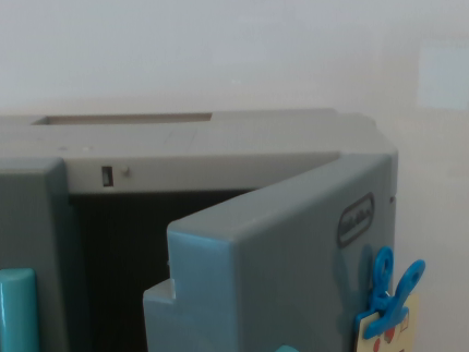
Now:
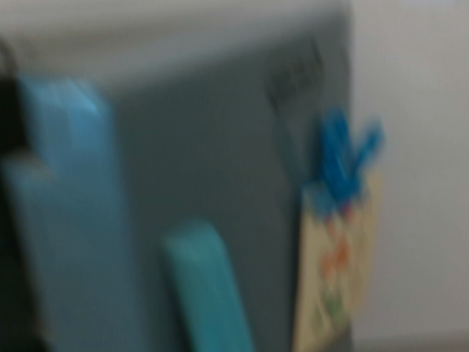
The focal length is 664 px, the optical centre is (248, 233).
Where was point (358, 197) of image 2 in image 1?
[400, 323]
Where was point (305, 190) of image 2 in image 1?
[360, 317]
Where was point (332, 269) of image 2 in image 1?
out of view
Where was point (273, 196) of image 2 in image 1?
[335, 323]
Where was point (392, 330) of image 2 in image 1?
out of view
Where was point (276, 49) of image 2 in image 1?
[345, 205]
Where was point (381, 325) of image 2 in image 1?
out of view
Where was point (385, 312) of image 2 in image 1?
out of view
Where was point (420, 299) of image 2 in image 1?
out of view
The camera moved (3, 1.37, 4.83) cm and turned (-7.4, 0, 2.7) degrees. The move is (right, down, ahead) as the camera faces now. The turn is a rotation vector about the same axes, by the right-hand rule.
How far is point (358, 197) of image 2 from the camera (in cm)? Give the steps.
Match in image 1: (400, 323)
Lens distortion: small
Without the rotation = (400, 323) rotated by (7.4, 0, -2.7) degrees = (401, 230)
Shift in x = 401 - 358 = 43 px
Pixels from centre = 401 - 248 = 153 px
Depth = (focal length · move right - pixels from centre · move ahead) / shift = (664 · 3 - 153 · 4.83) / 43 = (1992 - 738.99) / 43 = 1253.01 / 43 = 29.1 cm
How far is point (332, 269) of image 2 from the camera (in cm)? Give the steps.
Match in image 1: out of view, so can't triangulate
Depth by eye ≈ 29.9 cm
